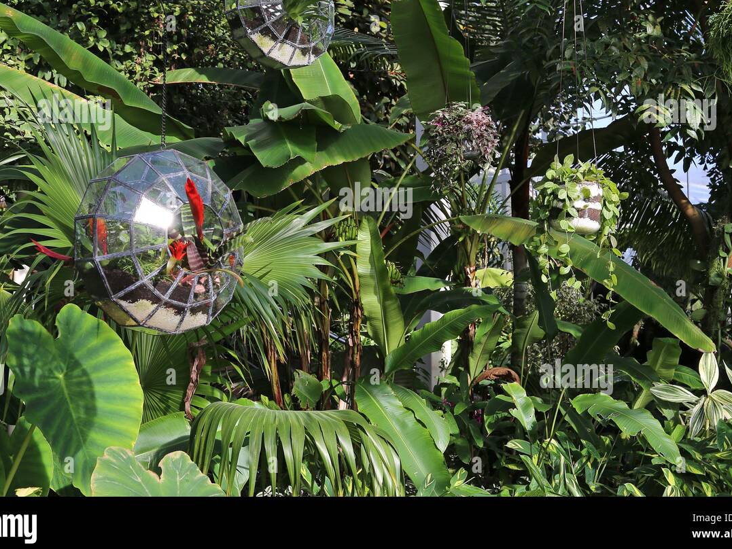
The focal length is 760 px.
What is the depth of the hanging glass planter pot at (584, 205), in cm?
320.3
